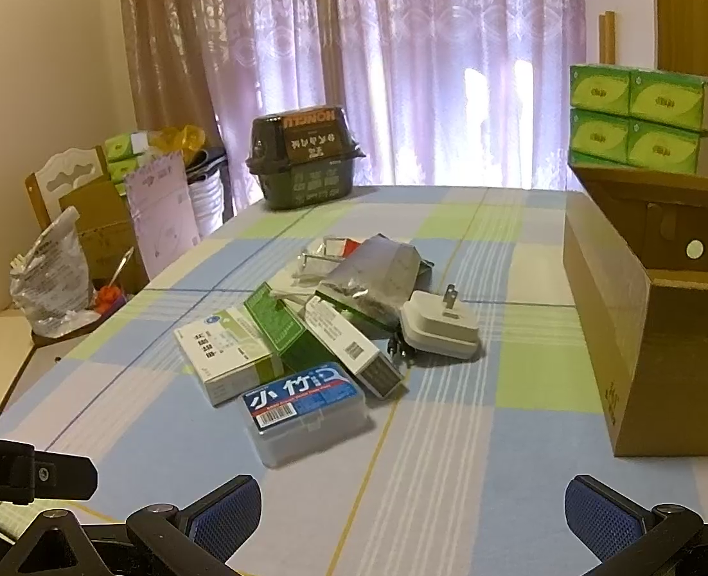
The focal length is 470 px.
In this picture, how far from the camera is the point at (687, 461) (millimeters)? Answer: About 253 mm from the camera.
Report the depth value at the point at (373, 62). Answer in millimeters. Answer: Depth: 1605 mm.
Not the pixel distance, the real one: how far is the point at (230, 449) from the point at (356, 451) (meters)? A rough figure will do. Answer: Approximately 0.10 m.
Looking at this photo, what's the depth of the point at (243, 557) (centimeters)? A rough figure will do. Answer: 24 cm or so.
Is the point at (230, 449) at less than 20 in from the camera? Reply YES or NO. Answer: YES
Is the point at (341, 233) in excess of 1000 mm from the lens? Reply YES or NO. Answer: NO
